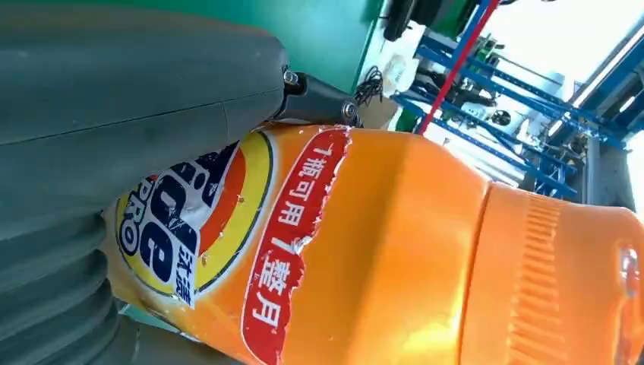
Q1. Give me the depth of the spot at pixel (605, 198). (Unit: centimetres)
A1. 313.9 centimetres

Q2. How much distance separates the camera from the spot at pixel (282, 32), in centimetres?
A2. 51.7 centimetres

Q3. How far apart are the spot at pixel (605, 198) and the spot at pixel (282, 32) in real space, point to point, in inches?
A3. 151.4 inches

